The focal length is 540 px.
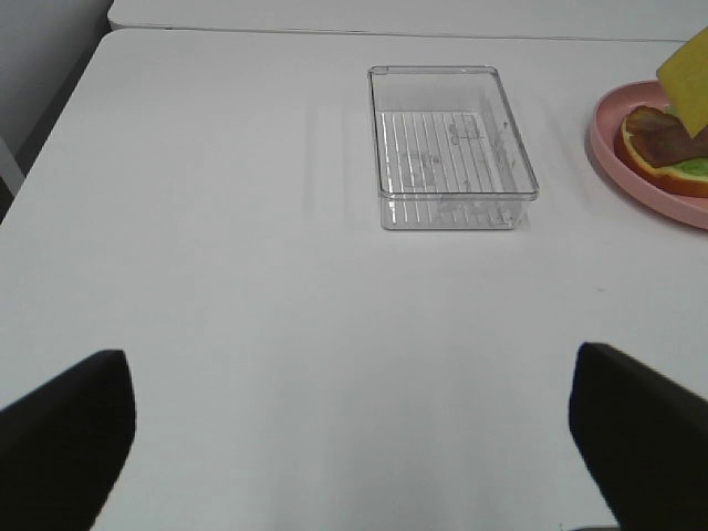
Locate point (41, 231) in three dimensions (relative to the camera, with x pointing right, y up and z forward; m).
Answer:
(-0.264, 0.008, 0.469)

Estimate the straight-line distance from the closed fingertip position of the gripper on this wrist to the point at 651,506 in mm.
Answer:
59

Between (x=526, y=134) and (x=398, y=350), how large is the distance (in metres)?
0.300

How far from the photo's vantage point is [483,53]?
2.231 ft

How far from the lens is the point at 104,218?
18.92 inches

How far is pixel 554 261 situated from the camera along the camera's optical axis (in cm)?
46.4

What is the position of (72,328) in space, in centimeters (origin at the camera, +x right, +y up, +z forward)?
(-20.7, -6.4, 40.8)

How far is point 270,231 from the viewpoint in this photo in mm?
477

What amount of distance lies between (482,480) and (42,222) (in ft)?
1.338

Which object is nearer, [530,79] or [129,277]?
[129,277]

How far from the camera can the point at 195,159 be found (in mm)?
535

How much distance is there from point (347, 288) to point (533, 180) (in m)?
0.180

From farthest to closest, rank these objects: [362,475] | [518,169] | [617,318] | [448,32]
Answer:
[448,32] > [518,169] > [617,318] > [362,475]

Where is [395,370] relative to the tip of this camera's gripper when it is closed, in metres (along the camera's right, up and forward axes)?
(0.031, -0.061, 0.271)

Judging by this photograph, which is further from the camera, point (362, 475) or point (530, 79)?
point (530, 79)

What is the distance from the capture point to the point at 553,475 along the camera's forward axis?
1.138 ft

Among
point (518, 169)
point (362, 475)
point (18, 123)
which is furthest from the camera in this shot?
point (18, 123)

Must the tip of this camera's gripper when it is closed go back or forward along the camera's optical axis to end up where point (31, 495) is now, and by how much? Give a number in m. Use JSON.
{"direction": "back", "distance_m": 0.037}

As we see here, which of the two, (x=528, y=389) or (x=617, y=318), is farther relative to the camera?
(x=617, y=318)

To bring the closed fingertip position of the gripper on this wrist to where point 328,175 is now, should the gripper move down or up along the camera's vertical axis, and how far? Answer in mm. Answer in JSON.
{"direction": "up", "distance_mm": 95}

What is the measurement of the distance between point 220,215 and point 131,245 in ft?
0.256

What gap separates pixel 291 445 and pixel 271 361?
0.063m

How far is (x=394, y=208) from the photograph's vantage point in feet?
1.542

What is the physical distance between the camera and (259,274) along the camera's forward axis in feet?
1.461

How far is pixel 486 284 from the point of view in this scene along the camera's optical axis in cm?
44.6

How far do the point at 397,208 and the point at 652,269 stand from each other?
8.58 inches

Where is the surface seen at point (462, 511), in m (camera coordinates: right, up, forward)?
(0.067, -0.162, 0.331)
